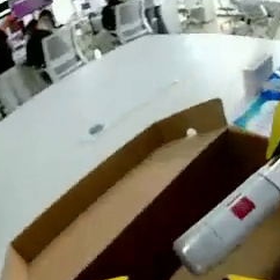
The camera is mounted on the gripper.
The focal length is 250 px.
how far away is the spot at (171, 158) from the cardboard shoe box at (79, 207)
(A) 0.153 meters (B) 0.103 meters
(A) 0.153 meters
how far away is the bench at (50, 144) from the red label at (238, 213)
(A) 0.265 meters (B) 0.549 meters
(B) 0.549 meters
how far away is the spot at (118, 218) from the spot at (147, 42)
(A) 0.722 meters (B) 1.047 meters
(B) 1.047 meters
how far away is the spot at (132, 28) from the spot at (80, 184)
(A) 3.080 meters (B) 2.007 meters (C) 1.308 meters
(A) 3.080 meters
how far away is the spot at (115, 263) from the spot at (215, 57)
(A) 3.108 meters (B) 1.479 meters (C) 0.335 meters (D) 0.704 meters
(D) 0.704 meters
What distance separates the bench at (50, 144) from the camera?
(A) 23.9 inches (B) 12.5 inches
(A) 23.9 inches
